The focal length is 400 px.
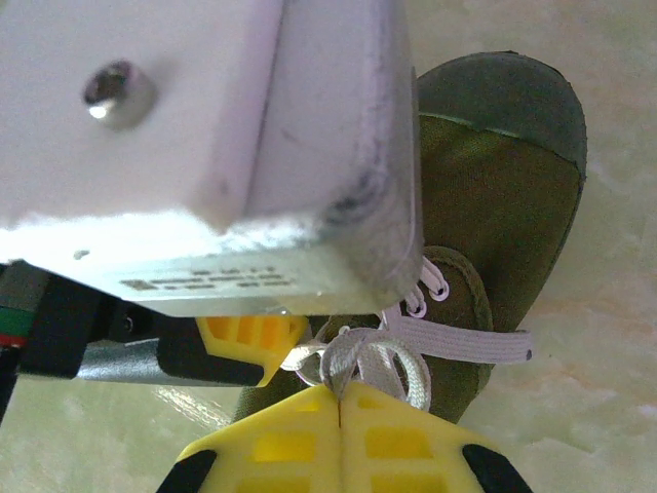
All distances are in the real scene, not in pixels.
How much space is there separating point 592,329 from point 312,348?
0.438 feet

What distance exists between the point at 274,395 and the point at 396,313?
0.068m

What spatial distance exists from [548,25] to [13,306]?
9.52 inches

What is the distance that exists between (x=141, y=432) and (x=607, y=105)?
0.964 ft

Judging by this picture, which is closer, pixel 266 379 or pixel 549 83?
pixel 266 379

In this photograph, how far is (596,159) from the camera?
0.613ft

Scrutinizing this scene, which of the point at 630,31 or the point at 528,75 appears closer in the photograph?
the point at 528,75

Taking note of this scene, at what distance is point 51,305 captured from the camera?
0.070 metres

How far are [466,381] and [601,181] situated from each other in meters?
0.118

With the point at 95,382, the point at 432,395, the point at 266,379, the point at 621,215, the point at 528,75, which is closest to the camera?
the point at 266,379

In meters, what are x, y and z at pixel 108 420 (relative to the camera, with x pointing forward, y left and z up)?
(0.225, 0.127, -0.098)

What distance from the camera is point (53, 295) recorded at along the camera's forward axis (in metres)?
0.070

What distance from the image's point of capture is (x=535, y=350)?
0.601ft

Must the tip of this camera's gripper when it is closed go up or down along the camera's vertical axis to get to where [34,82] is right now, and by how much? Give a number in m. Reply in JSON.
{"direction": "up", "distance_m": 0.053}

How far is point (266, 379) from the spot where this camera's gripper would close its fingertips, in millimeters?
32

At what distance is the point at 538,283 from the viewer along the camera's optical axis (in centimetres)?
15.4

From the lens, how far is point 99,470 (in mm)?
222

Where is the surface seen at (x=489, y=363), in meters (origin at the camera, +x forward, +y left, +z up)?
(0.142, -0.056, -0.041)

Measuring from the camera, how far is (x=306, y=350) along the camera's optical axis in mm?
132

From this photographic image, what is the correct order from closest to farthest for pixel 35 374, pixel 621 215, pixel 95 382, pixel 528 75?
pixel 35 374 → pixel 528 75 → pixel 621 215 → pixel 95 382

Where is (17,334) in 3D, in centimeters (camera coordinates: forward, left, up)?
(6.6, 5.2, -1.5)

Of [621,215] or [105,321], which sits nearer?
[105,321]

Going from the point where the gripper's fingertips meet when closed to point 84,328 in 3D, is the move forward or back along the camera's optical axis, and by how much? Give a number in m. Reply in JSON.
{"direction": "back", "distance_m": 0.020}

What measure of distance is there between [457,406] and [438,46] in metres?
0.176

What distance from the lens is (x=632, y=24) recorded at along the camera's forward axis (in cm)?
19.0

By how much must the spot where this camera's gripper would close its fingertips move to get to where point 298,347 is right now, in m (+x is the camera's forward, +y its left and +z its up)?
(0.038, 0.013, 0.004)

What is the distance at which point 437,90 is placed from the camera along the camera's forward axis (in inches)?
6.65
